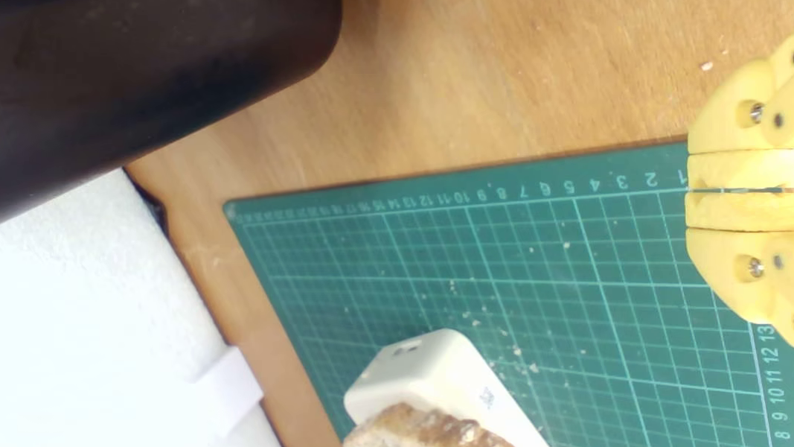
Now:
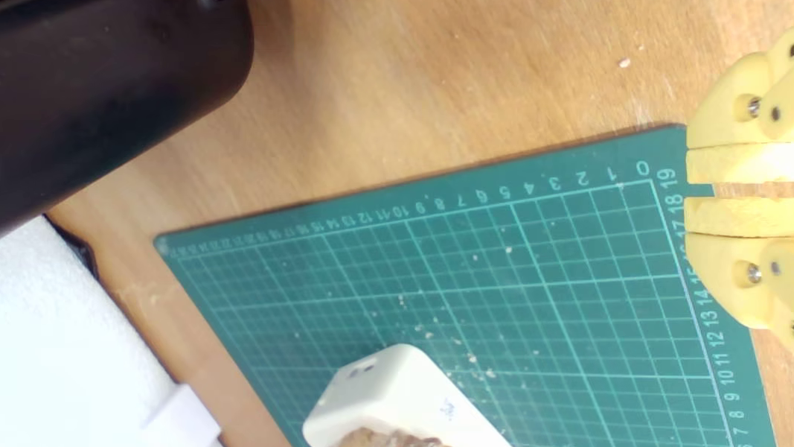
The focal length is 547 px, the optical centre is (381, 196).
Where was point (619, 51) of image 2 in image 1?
[702, 54]
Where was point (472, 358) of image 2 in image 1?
[517, 351]
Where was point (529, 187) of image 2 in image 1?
[595, 183]
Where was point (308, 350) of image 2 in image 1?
[355, 325]
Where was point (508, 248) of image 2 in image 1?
[566, 243]
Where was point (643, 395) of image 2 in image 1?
[688, 405]
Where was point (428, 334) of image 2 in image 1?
[475, 322]
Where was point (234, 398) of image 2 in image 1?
[279, 365]
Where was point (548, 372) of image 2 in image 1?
[593, 372]
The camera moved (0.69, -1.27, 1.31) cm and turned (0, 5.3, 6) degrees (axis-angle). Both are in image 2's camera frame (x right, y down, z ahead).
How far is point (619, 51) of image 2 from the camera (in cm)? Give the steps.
Match in image 1: (702, 54)
Lens distortion: small
With the camera's turn undone = (702, 54) rotated by (0, -5.3, -6) degrees = (622, 32)
Disparity in y = 32 - 51 = -19 px
Pixels from centre = 32 - 196 = -164 px
Depth = (focal length × move down - pixels from centre × move ahead) / disparity = (547 × (-1.27) - (-164) × 1.31) / (-19) = (-694.69 - (-214.84)) / (-19) = -479.85 / (-19) = 25.3 cm
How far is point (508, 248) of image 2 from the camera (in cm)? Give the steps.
Match in image 1: (566, 243)
Lens distortion: small
With the camera's turn undone = (566, 243) rotated by (0, -5.3, -6) degrees = (515, 225)
Disparity in y = 225 - 248 = -23 px
Pixels from centre = 225 - 196 = 29 px
Depth = (focal length × move down - pixels from centre × move ahead) / disparity = (547 × (-1.27) - 29 × 1.31) / (-23) = (-694.69 - 37.99) / (-23) = -732.68 / (-23) = 31.9 cm
